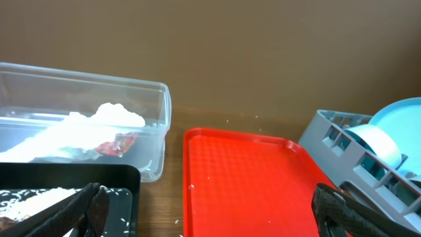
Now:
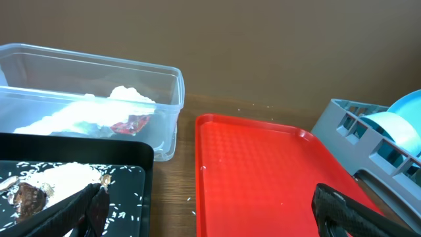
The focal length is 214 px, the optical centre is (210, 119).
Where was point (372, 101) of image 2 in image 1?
[359, 109]
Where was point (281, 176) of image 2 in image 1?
[268, 192]
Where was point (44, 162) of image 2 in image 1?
[26, 189]
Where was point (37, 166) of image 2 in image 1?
[18, 194]
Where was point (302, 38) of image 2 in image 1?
[288, 50]
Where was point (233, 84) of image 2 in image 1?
[222, 95]
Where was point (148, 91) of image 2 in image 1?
[135, 106]
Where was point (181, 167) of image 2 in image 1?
[169, 187]
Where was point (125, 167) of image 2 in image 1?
[112, 190]
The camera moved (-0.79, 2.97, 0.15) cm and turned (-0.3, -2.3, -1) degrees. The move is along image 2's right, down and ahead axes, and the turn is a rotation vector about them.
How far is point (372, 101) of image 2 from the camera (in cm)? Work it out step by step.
In image 1: (359, 109)
Lens distortion: small
Without the rotation = (359, 109) rotated by (0.3, 2.3, 1) degrees = (372, 110)
Parallax in y = 110 - 101 = 9 px, too small to triangulate
Depth by eye ≈ 72.1 cm
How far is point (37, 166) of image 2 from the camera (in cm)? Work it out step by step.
In image 1: (18, 194)
Lens distortion: small
Without the rotation = (18, 194) rotated by (0.3, 2.3, 1) degrees = (32, 187)
Parallax in y = 187 - 166 = 21 px
Pixels from centre = 187 - 119 = 68 px
Depth = (focal length × move down - pixels from centre × move ahead) / parallax = (214 × 2.97 - 68 × 0.15) / 21 = (635.58 - 10.2) / 21 = 625.38 / 21 = 29.8 cm
